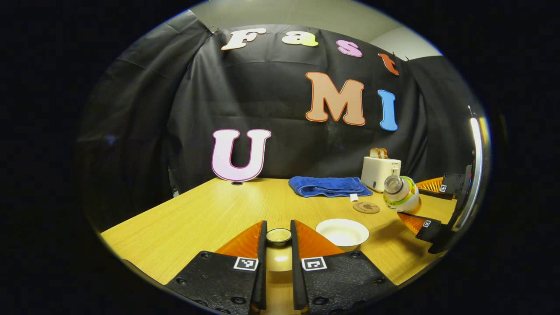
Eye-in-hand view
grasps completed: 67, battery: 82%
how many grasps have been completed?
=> 67 grasps have been completed.
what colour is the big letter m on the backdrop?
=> orange-brown
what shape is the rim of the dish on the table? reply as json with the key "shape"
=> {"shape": "round"}
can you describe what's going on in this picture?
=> it's a fisheye view of a wooden table with a dark cloth hung behind it and big colourful letters on the cloth. there's a towel, a toaster, a bowl and a few other things on the table. black and orange gripper fingers reach in from the bottom and the right.
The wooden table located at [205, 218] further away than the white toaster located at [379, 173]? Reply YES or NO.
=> NO.
